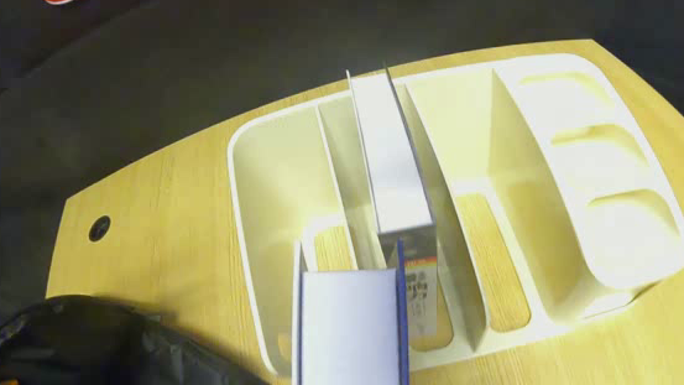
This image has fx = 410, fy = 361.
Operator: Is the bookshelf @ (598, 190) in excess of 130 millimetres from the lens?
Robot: Yes
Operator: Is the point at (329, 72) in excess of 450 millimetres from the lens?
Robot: Yes
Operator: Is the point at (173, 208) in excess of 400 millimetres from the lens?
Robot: Yes
